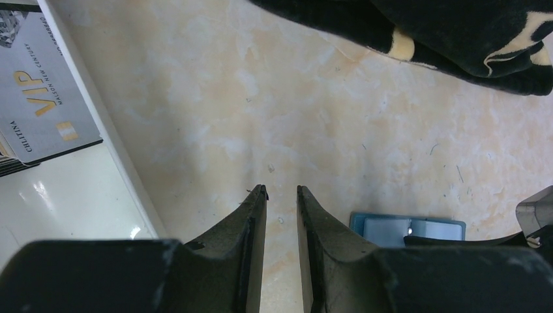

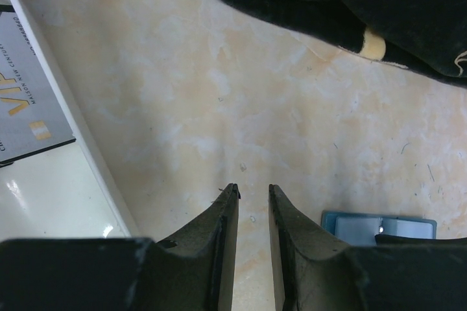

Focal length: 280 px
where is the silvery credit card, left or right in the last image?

Left

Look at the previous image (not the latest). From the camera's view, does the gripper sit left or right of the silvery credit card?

Right

